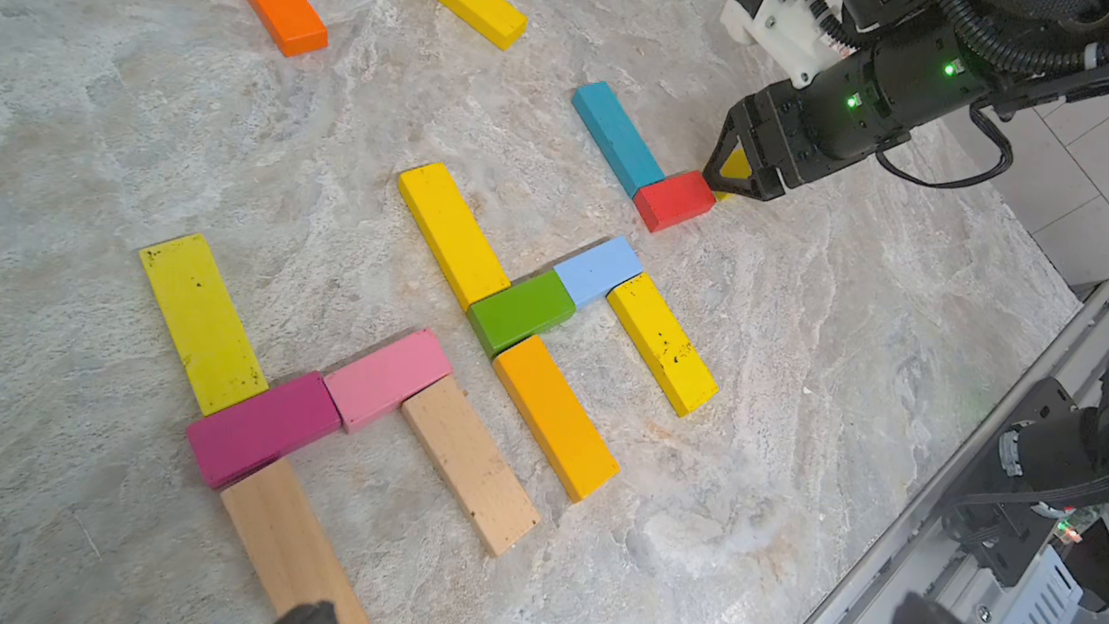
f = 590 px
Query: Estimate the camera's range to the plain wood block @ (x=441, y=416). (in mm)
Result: Approx. 316 millimeters
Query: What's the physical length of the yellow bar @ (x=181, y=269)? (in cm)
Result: Approx. 8.6 centimeters
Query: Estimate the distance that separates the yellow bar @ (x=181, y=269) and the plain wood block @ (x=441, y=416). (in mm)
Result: Approx. 145 millimeters
